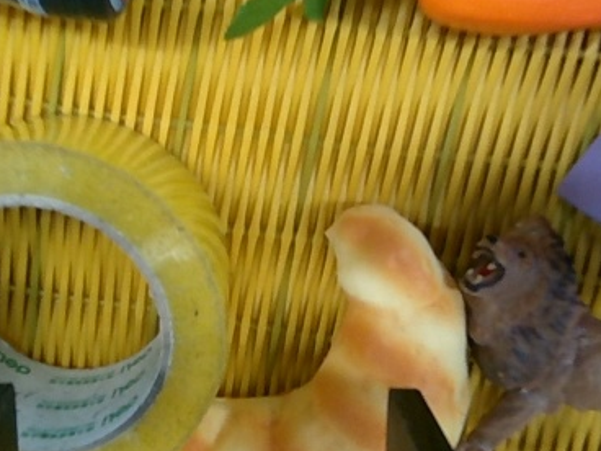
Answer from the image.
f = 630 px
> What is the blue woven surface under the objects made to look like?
The woven surface is yellow rather than blue, and it looks like wicker or basketwork.
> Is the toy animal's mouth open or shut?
Its mouth is open, with its teeth showing.
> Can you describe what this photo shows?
Several objects lie on a yellow woven surface, including a roll of tape, a curved golden-brown bread and a brown toy animal. Parts of an orange object, some green leaves, a purple object and a dark object show at the edges. Dark gripper tips are visible along the bottom.
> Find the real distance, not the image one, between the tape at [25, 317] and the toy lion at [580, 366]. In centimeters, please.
18.9
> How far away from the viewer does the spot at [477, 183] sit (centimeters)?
22.0
